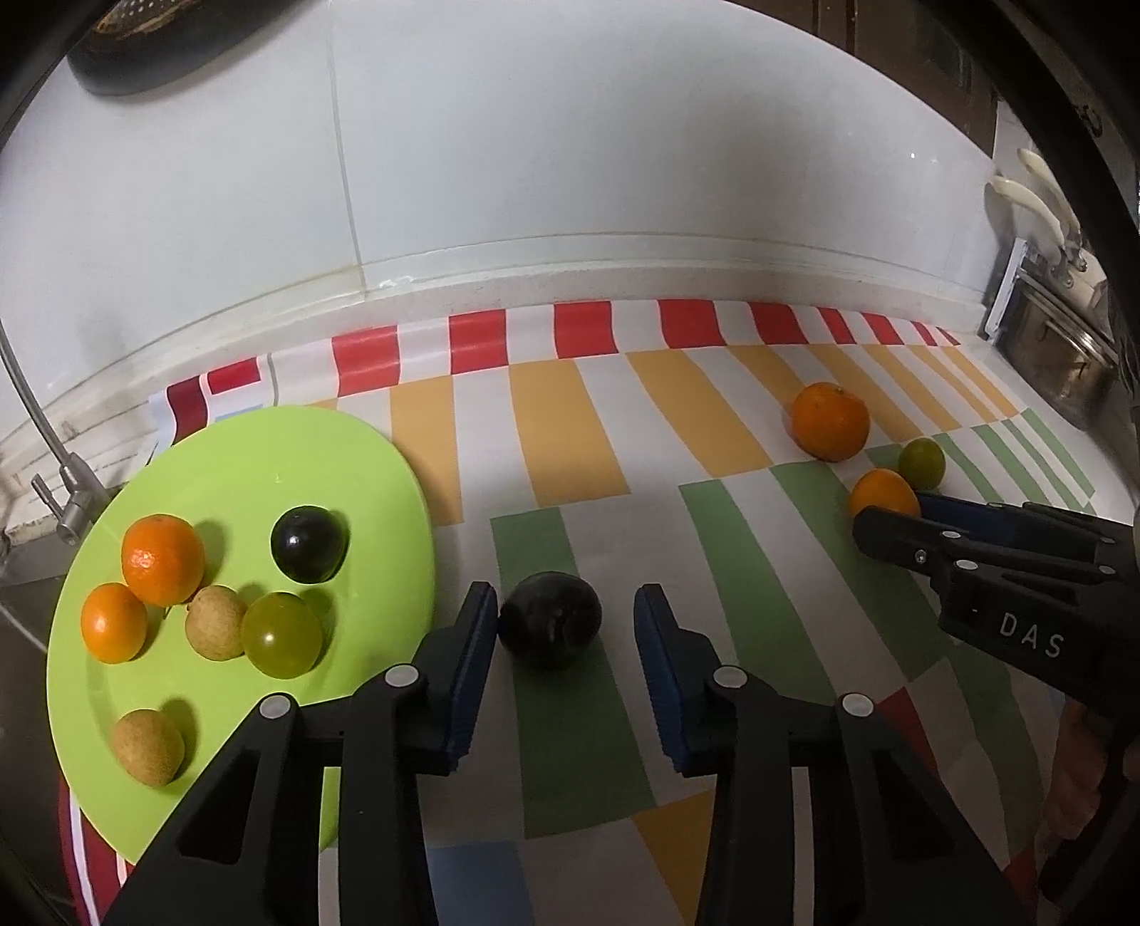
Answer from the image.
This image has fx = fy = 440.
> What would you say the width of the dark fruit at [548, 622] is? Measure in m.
~0.027 m
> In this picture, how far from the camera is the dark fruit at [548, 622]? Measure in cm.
~11.5 cm
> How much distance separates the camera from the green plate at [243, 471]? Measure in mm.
~173 mm
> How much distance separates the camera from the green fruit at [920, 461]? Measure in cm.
~17.0 cm
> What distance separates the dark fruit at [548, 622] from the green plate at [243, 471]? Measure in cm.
~16.9 cm
